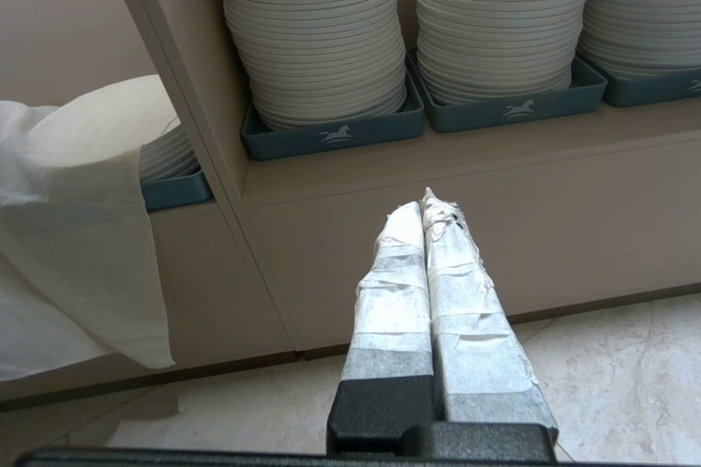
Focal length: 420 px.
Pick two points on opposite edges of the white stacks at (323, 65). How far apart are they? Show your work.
Physical size ≈ 22.3 cm
Edges: (243, 65), (404, 65)
Size in the image = 404 - 243 = 161 px
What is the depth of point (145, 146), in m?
0.51
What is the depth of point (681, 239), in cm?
70.4
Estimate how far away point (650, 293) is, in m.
0.81
